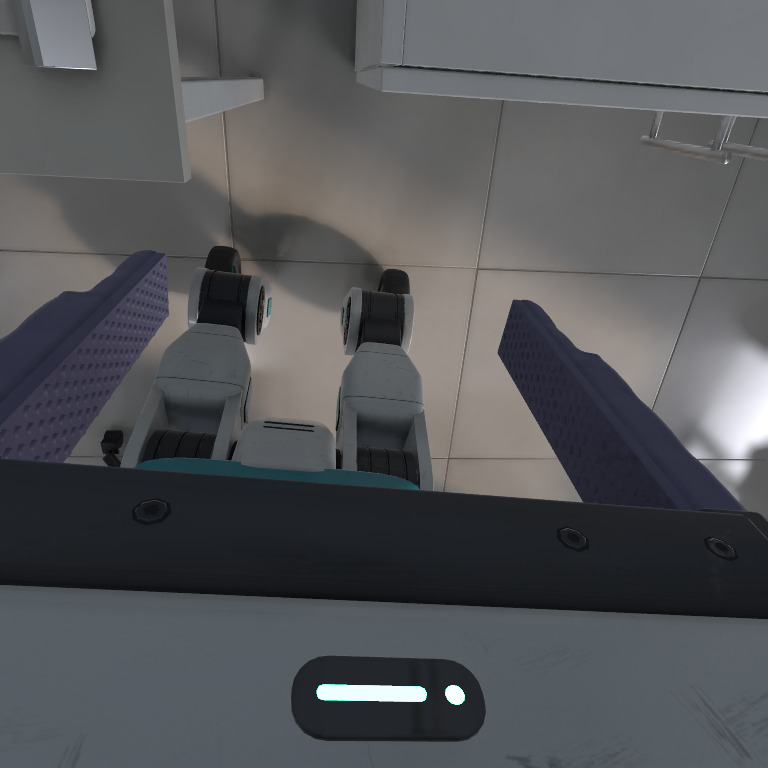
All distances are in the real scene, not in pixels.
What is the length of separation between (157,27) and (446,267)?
98.7 cm

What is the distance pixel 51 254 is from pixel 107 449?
0.532 meters

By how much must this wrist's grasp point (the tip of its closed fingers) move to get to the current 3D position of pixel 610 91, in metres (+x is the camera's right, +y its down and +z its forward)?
(0.209, -0.220, 0.252)

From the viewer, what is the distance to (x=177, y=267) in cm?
130.4

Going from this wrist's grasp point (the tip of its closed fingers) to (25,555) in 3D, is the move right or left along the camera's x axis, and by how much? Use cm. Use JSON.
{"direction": "left", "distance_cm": 2.5}

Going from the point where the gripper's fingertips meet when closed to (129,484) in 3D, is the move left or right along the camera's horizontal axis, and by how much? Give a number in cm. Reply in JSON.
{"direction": "left", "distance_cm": 1.9}

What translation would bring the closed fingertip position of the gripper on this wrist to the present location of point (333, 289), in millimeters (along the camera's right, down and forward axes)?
(-113, -210, 1156)

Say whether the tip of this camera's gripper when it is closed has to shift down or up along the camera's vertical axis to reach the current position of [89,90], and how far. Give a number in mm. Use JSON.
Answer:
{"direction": "up", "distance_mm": 214}

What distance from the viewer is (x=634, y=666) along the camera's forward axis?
0.060m

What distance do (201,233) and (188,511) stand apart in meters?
1.317

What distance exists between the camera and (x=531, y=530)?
78 millimetres

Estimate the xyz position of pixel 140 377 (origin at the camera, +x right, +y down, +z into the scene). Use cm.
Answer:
(-65.6, -1.8, 144.3)

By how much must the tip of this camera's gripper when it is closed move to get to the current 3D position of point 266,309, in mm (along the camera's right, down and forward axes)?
(-209, -113, 818)

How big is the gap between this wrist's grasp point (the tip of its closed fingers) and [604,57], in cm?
39.2

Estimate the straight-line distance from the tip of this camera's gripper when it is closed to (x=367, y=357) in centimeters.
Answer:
60.9

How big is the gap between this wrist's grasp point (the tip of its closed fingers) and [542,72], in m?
0.363

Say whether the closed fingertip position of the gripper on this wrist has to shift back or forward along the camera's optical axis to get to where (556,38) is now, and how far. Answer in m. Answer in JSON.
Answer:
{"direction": "forward", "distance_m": 0.228}

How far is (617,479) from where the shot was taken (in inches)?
5.06

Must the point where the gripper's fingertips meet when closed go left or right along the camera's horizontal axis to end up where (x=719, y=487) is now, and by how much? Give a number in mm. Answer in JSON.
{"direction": "right", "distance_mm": 88}

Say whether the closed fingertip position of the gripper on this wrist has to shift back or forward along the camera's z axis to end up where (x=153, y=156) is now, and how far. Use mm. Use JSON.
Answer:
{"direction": "forward", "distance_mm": 268}
